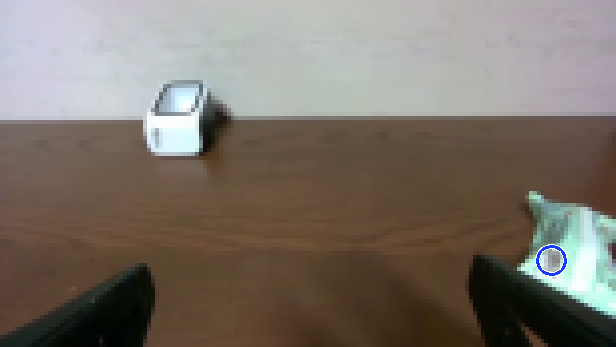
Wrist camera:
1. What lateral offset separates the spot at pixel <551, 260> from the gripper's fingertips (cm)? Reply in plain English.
Something like 21.1 cm to the right.
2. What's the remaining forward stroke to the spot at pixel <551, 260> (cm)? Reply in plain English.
About 13.9 cm along the axis.
